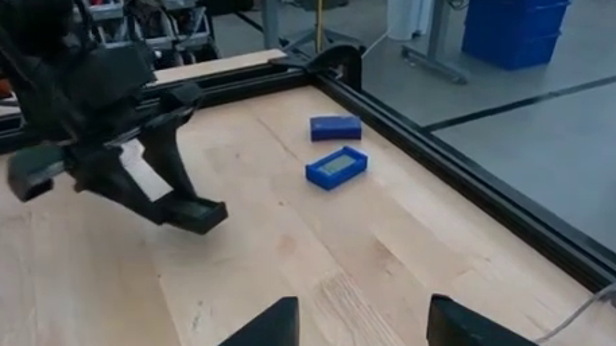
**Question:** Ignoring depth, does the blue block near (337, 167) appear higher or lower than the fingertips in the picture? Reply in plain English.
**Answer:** The blue block near (337, 167) is higher in the picture.

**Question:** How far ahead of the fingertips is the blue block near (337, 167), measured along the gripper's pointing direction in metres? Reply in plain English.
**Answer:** The approach-axis offset between the TCP and the blue block near (337, 167) is 0.357m.

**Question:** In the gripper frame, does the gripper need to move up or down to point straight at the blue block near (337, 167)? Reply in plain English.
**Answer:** To aim directly at the blue block near (337, 167), the end effector must shift, in its own frame, down.

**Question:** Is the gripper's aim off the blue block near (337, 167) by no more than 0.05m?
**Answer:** Yes

